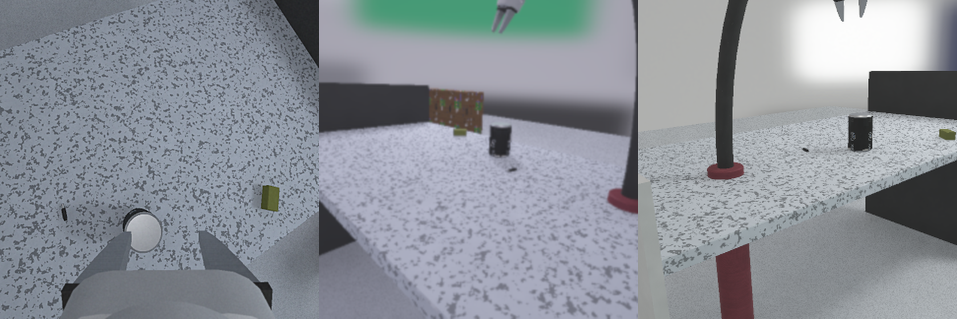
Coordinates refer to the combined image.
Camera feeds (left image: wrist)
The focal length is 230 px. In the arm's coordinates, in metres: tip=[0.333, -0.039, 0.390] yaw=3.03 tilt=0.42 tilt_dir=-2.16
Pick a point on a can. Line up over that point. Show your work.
Can: pixel (143, 230)
Spot straight below the gripper: (131, 205)
Error right in the picture ≈ 0.015 m
Error up in the picture ≈ -0.040 m
Picture right, in the arm's axes = (cos(yaw), sin(yaw)) = (cos(3.03), sin(3.03)) = (-0.994, 0.111)
Picture up, in the arm's axes = (-sin(yaw), cos(yaw)) = (-0.111, -0.994)
Move = error right × picture right + error up × picture up = 0.015 × (-0.994, 0.111) + (-0.040) × (-0.111, -0.994) = (-0.010, 0.041) m
Target = tip + move = (0.333, -0.039) + (-0.010, 0.041) = (0.323, 0.002) m
Length of the move = √((-0.010)² + 0.041²) = 0.042 m
Lined up before the move (within 0.02 m)? 0.042 ≥ 0.02, so no
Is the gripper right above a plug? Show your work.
Plug: pixel (64, 212)
Spot straight below the gripper: (131, 205)
Error right in the picture ≈ -0.150 m
Error up in the picture ≈ -0.011 m
Picture right, in the arm's axes = (cos(yaw), sin(yaw)) = (cos(3.03), sin(3.03)) = (-0.994, 0.111)
Picture up, in the arm's axes = (-sin(yaw), cos(yaw)) = (-0.111, -0.994)
Move = error right × picture right + error up × picture up = -0.150 × (-0.994, 0.111) + (-0.011) × (-0.111, -0.994) = (0.150, -0.006) m
Target = tip + move = (0.333, -0.039) + (0.150, -0.006) = (0.483, -0.045) m
Length of the move = √(0.150² + (-0.006)²) = 0.150 m
Lined up (within 0.02 m)? 0.150 ≥ 0.02, so no
